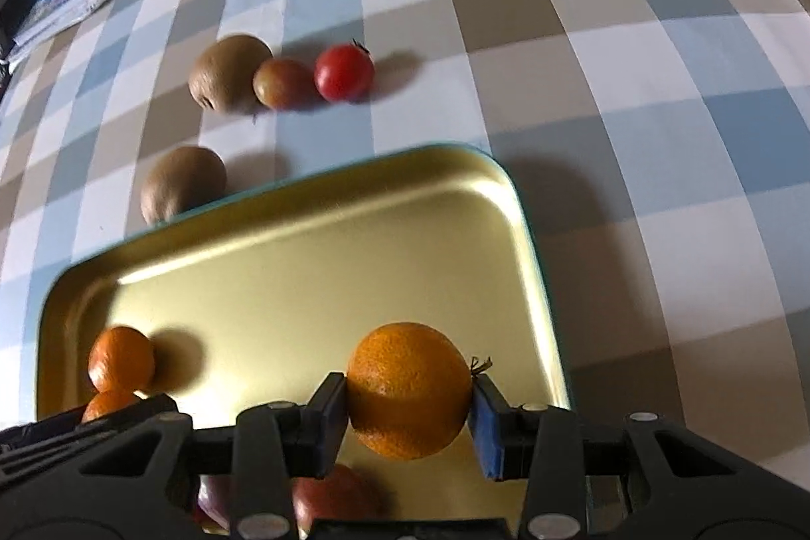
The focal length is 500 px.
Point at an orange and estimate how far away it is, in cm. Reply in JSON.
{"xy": [407, 378], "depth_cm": 12.5}
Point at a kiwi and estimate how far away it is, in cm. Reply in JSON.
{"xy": [220, 78], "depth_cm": 28.6}
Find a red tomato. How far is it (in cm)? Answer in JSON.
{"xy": [345, 66], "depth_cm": 27.2}
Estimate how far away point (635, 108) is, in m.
0.247
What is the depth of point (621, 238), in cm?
22.6
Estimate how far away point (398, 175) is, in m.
0.248
